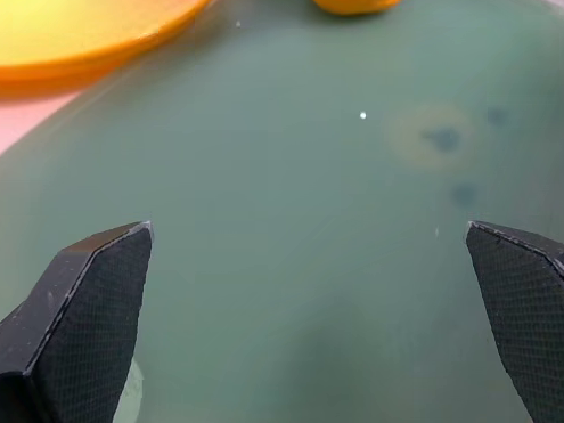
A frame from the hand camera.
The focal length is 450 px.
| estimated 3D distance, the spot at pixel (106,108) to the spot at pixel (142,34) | 42 millimeters |
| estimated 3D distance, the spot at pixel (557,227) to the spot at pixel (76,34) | 250 millimeters |
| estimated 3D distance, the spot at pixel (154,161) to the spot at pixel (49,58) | 77 millimeters |
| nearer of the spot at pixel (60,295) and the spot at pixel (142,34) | the spot at pixel (60,295) |
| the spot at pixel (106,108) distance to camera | 205 millimeters |
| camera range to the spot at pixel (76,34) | 243 millimeters |
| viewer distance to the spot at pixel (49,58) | 203 millimeters |
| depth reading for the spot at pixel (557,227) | 161 millimeters |
